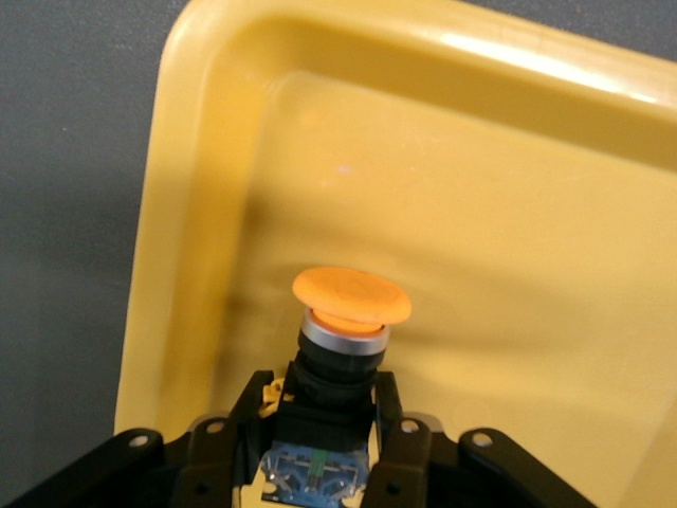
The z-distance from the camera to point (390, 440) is 10.9 cm.
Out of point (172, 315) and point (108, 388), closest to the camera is point (172, 315).
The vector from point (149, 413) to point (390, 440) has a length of 8.5 cm.
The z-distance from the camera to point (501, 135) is 14.5 cm.
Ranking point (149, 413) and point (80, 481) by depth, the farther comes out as point (149, 413).
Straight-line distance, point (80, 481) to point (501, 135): 15.9 cm.
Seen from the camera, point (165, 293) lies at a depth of 12.8 cm.
